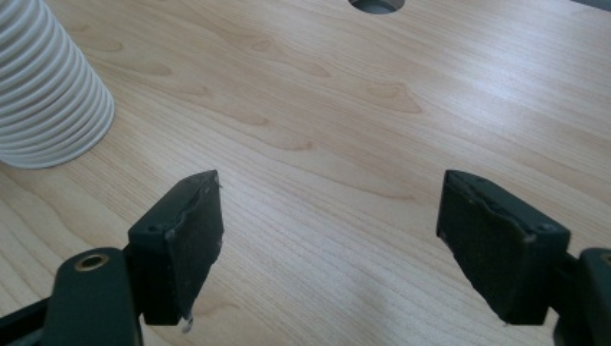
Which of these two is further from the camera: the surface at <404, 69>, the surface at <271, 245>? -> The surface at <404, 69>.
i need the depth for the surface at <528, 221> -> Approximately 0.068 m.
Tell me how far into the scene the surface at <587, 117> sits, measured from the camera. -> Approximately 0.199 m.
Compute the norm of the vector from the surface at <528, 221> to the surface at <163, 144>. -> Approximately 0.183 m.
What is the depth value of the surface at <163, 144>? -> Approximately 0.189 m.
